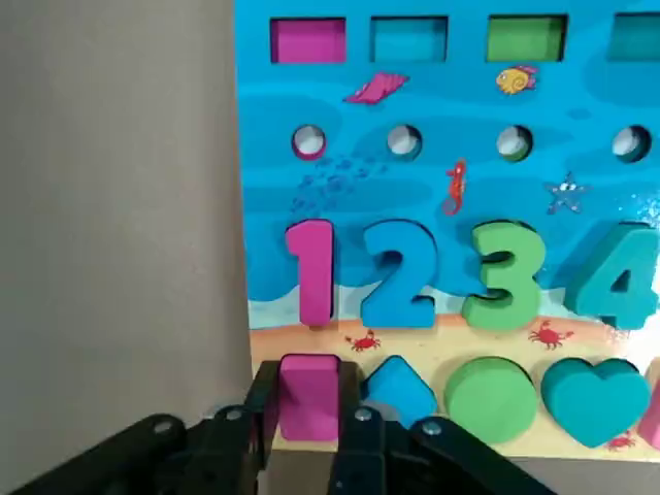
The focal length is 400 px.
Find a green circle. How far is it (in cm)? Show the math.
Pixel: (491, 399)
Edge pixels: (455, 372), (530, 424)
Size in the image = √((530 − 455)² + (424 − 372)²) = 91 px
Physical size ≈ 3.6 cm
Distance = focal length × physical size ÷ size in the image = 400 × 3.6 ÷ 91 = 15.8 cm
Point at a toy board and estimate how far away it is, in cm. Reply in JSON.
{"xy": [450, 172], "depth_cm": 13.8}
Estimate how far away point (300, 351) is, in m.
0.16
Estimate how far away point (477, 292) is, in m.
0.15
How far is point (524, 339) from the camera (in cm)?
15.1
